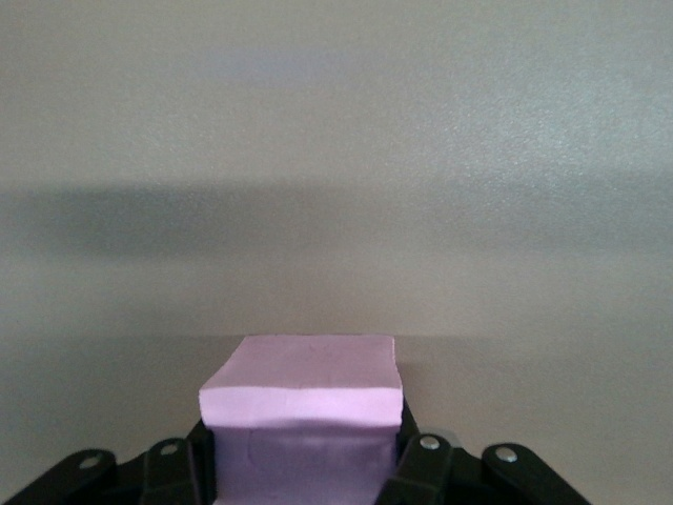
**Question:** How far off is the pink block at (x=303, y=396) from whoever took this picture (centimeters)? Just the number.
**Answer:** 11.7

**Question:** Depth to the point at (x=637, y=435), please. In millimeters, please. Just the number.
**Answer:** 175

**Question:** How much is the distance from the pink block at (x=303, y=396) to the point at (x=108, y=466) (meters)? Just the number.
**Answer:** 0.052

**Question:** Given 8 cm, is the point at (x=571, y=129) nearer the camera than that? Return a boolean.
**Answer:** False

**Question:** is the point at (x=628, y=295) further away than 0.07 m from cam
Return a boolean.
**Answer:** True

